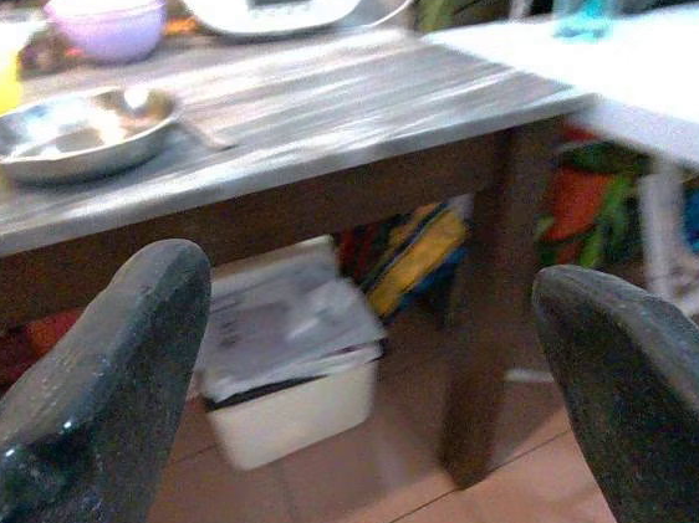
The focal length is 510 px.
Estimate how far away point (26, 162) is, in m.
0.355
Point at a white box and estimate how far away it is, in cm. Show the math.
Location: (258, 430)
Endpoints: (221, 443), (372, 396)
Size in pixels = sqrt((372 - 221)**2 + (443 - 396)**2) = 158 px
True size ~ 29.3 cm
Depth = focal length * true size / size in pixels = 510 * 29.3 / 158 = 94.6 cm
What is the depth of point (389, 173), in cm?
45.5
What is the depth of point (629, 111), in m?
0.466
